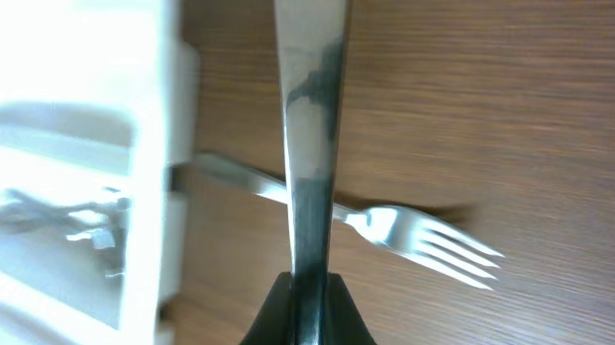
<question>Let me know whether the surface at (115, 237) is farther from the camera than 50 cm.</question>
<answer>no</answer>
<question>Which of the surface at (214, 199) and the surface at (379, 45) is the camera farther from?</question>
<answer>surface at (214, 199)</answer>
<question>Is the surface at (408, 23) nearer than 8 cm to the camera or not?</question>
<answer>no</answer>
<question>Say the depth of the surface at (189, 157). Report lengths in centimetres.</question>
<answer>23.9</answer>
